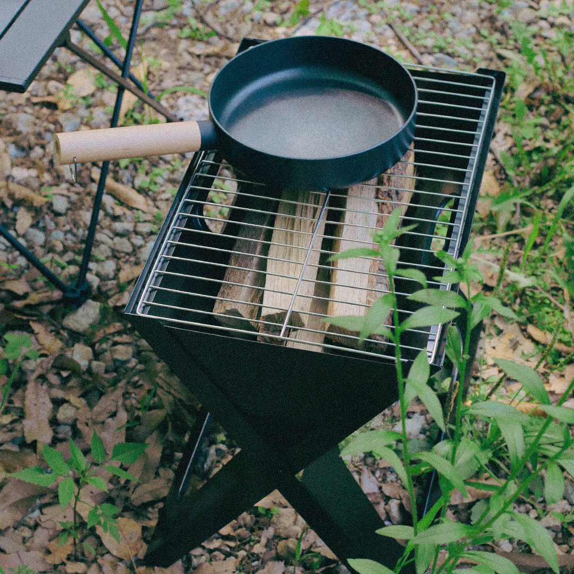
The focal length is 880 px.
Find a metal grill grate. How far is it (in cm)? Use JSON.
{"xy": [317, 235], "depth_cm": 96.7}
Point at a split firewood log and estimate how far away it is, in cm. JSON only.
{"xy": [356, 234], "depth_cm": 101.2}
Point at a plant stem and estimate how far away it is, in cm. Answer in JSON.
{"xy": [402, 401], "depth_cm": 79.9}
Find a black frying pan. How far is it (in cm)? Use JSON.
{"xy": [285, 116], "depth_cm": 108.4}
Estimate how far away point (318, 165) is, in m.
0.944
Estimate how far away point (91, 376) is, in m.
1.361
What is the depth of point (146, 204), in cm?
161.3
